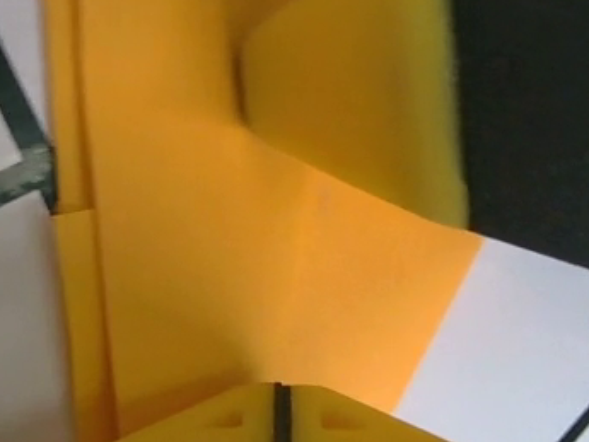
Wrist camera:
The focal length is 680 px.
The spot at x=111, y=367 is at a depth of 9.1 cm.
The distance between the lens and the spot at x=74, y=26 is 8.6 cm.
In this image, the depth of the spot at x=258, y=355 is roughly 10.5 cm.
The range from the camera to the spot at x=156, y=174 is 9.4 cm.
